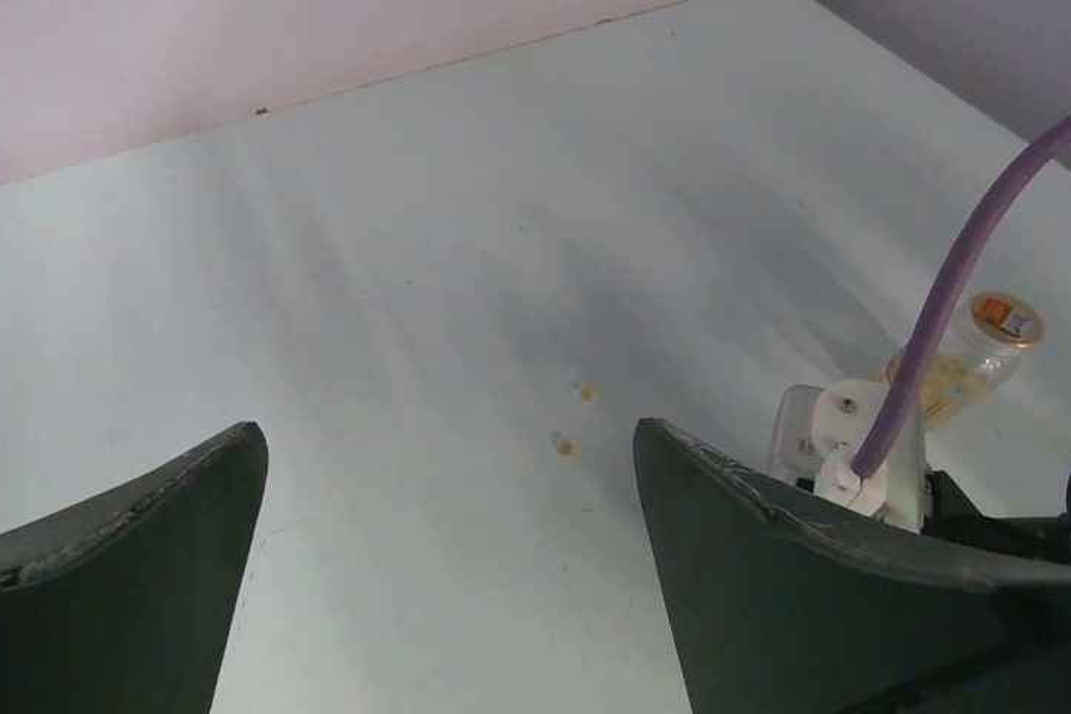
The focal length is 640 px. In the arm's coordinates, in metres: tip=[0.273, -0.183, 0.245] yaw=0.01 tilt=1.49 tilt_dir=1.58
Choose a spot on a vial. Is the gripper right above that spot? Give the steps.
Vial: at (995, 323)
Where the gripper would land: (450, 648)
Offset right in the image ≈ 0.298 m
Offset up in the image ≈ 0.147 m
Image right, in the arm's axes = (cos(yaw), sin(yaw)) = (cos(0.01), sin(0.01)) = (1.000, 0.010)
Image up, in the arm's axes = (-sin(yaw), cos(yaw)) = (-0.010, 1.000)
Move = offset right × image right + offset up × image up = 0.298 × (1.000, 0.010) + 0.147 × (-0.010, 1.000) = (0.297, 0.150) m
Target = tip + move = (0.273, -0.183) + (0.297, 0.150) = (0.570, -0.033) m
Length of the move = √(0.297² + 0.150²) = 0.333 m
Lined up (within 0.02 m)? 0.333 ≥ 0.02, so no
